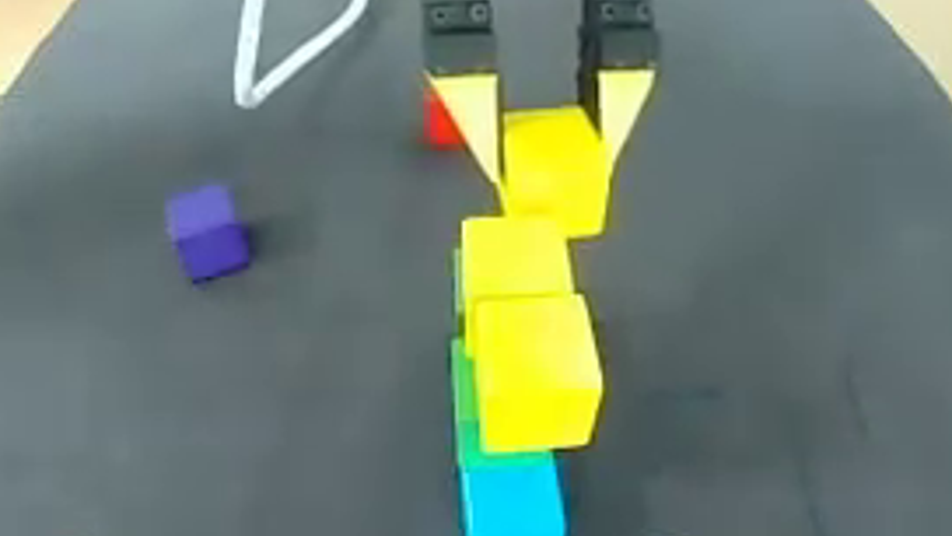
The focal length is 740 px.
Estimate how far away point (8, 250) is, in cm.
36.8
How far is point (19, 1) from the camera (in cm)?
257.0
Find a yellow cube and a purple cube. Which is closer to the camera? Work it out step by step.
Yellow cube: pixel (540, 359), depth ≈ 18.4 cm
Purple cube: pixel (201, 218), depth ≈ 32.2 cm
Comparison: 18.4 < 32.2
Answer: yellow cube
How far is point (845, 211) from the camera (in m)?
0.329
